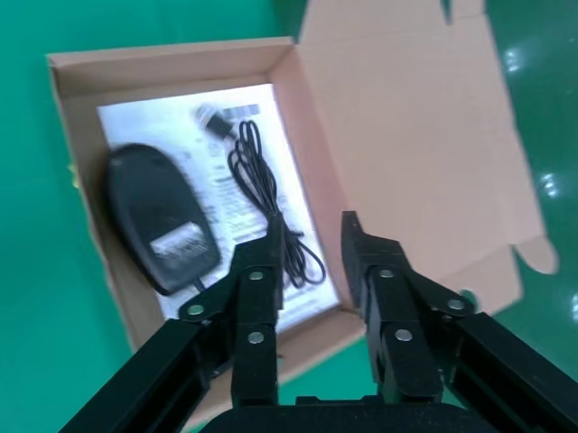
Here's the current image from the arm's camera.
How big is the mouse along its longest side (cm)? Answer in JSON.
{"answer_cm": 11}
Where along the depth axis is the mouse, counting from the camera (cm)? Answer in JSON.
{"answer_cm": 27}
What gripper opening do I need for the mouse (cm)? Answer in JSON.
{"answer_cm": 6}
